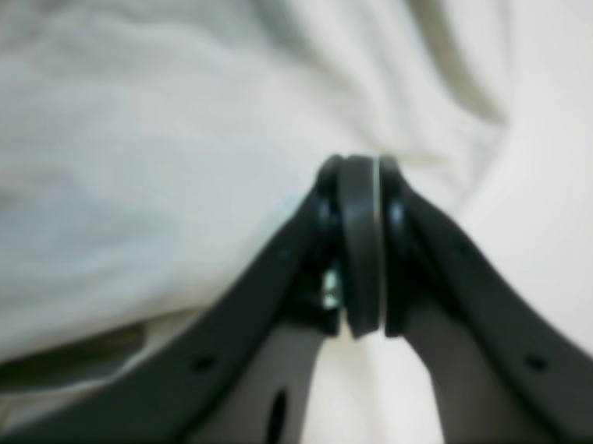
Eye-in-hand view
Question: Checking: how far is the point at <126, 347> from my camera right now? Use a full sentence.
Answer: Measured from the camera, the point at <126, 347> is 16.9 centimetres away.

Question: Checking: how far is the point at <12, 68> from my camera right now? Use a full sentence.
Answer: Measured from the camera, the point at <12, 68> is 14.9 centimetres away.

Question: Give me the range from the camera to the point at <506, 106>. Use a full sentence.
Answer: The camera is separated from the point at <506, 106> by 17.8 centimetres.

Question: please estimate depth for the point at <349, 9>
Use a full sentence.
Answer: The camera is separated from the point at <349, 9> by 16.1 centimetres.

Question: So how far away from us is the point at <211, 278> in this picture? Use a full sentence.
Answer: The photo places the point at <211, 278> at a depth of 16.4 centimetres.

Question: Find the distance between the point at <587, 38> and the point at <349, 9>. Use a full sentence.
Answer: The actual distance between the point at <587, 38> and the point at <349, 9> is close to 11.8 centimetres.

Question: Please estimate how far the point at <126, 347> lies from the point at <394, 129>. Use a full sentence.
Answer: The actual distance between the point at <126, 347> and the point at <394, 129> is close to 13.1 centimetres.

